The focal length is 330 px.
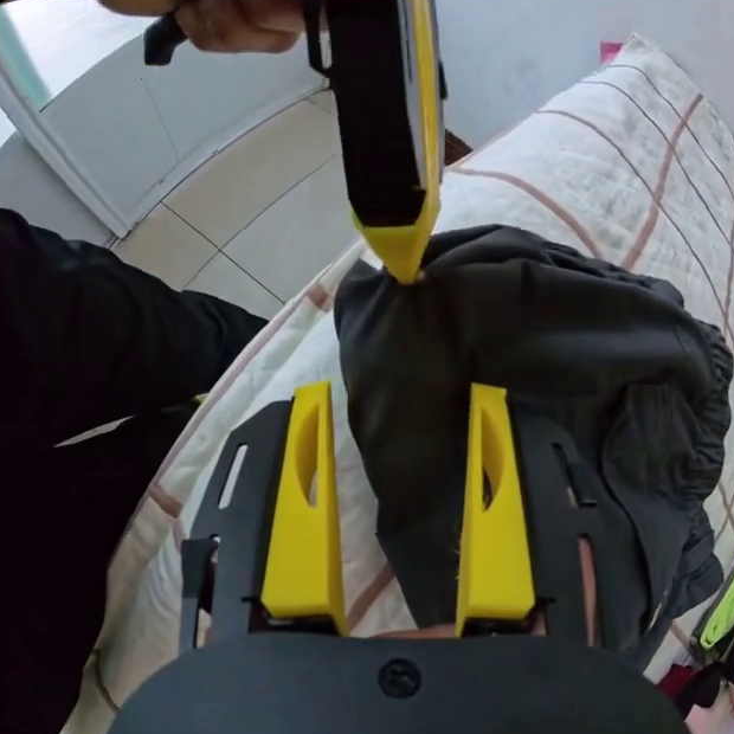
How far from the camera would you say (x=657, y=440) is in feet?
0.580

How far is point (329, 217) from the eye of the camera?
118.2cm

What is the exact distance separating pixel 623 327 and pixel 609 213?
0.535 feet

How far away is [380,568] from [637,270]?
34.3 centimetres

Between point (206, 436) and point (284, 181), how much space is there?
131.6 cm

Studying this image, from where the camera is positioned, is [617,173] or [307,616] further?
[617,173]

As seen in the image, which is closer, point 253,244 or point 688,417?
point 688,417

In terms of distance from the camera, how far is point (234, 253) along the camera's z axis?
3.797 feet

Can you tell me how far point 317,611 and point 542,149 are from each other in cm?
40.6

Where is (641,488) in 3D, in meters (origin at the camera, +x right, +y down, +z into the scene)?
(0.201, 0.081, 0.177)

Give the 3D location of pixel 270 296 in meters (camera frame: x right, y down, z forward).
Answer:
(-0.327, -0.243, 1.106)

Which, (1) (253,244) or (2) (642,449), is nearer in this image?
(2) (642,449)

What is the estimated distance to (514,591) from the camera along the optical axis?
5.2cm

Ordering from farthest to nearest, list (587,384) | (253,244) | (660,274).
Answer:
(253,244) > (660,274) > (587,384)

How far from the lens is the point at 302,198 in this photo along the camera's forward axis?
1210 mm

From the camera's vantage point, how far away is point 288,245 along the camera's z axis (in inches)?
45.50

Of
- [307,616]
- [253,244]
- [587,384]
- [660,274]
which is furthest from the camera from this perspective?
[253,244]

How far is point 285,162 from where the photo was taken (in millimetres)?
1265

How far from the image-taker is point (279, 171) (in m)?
1.253

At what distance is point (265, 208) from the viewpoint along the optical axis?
1203 mm

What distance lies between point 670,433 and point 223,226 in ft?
4.625

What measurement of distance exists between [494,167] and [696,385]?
25.7 centimetres

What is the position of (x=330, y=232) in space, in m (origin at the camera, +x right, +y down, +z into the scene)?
(-0.136, -0.485, 1.163)
